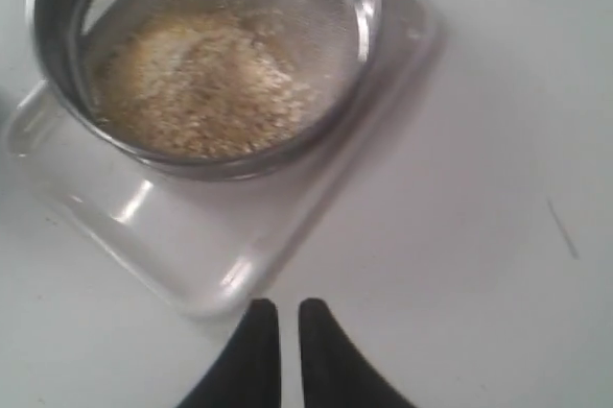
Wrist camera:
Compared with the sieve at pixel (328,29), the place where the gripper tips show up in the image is lower.
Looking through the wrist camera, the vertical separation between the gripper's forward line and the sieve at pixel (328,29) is 7.2 cm up.
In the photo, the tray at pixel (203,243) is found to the left of the gripper.
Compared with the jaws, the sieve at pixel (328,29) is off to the right.
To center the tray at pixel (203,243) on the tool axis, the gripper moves 4.2 cm left and 4.8 cm down.
